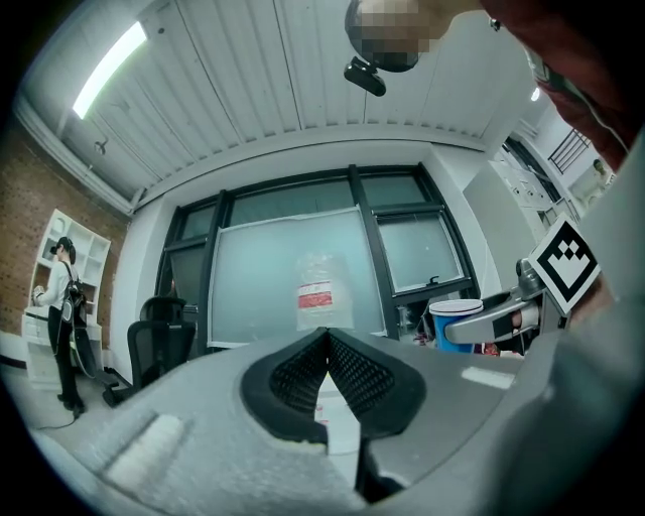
Operator: From this vantage point, how far off is point (x=288, y=147)?
Robot: 1.4 meters.
Operator: Which object has the greater depth, the point at (x=319, y=292) or point (x=224, y=283)?
Robot: Point (x=224, y=283).
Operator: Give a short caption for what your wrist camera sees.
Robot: Gripper in a bright room with large windows
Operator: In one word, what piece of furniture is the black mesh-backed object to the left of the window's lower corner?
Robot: Chair
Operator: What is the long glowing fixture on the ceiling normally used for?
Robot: It is used to light the room.
Operator: Which is closer to the camera if you compare point (x=450, y=152) and point (x=185, y=218)?
Robot: Point (x=450, y=152).
Operator: Which is farther out, point (x=392, y=191) or point (x=261, y=309)?
Robot: Point (x=392, y=191).
